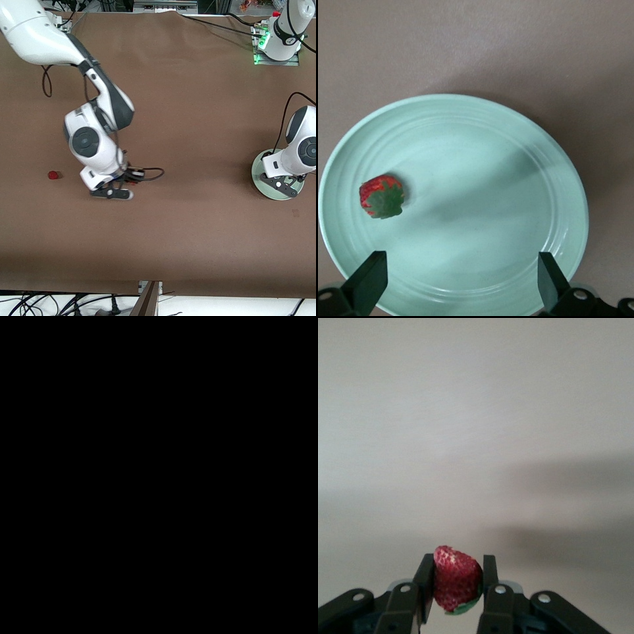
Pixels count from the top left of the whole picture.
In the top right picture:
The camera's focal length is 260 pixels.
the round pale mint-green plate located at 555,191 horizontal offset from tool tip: 0.066 m to the right
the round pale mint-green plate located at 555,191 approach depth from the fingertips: 0.025 m
